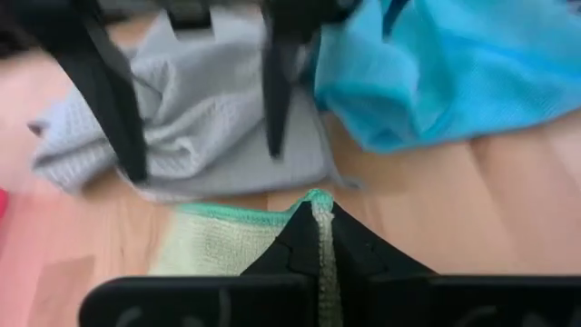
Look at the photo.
| the spot at (36, 38) camera distance | 11 cm |
| farther item, the spot at (285, 39) vs the spot at (493, 270) | the spot at (493, 270) |
| the spot at (549, 115) z-depth | 17 cm |
| lens-to-spot at (564, 195) distance | 16 cm |
| the spot at (370, 86) distance to camera | 15 cm |
